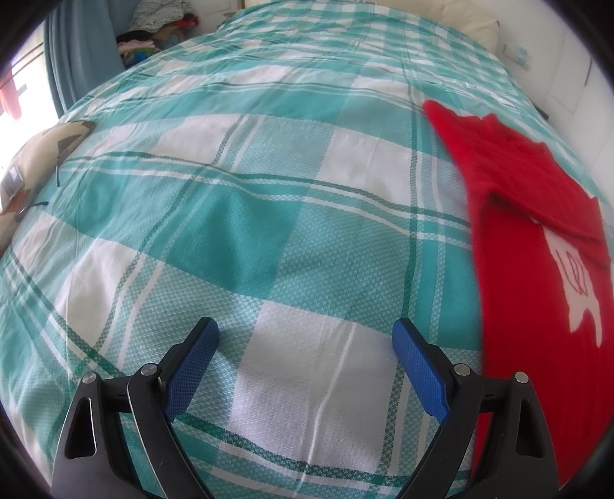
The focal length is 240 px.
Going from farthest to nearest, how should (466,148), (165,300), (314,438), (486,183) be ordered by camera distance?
1. (466,148)
2. (486,183)
3. (165,300)
4. (314,438)

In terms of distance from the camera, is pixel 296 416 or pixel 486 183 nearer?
pixel 296 416

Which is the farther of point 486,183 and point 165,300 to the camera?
point 486,183

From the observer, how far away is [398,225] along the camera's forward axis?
150 mm

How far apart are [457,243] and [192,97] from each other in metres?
0.35

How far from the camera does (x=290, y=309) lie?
115 millimetres

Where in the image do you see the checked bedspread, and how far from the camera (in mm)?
(269, 215), 147 mm

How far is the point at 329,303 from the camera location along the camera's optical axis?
0.12 metres

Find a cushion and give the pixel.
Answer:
(35, 173)

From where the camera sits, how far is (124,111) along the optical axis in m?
0.27

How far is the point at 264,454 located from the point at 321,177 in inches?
7.08

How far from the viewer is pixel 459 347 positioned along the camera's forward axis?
10.7 centimetres

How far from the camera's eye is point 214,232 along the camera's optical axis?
5.50 inches

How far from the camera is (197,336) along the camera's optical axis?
9.0cm

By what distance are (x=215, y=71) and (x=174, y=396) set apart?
468 mm

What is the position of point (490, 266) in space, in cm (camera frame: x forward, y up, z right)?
(12.4, -0.8, 12.6)

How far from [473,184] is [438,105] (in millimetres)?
118

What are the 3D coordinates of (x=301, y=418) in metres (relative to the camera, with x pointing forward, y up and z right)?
(0.088, -0.073, -0.001)

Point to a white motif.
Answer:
(576, 284)

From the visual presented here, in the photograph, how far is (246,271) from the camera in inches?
4.99
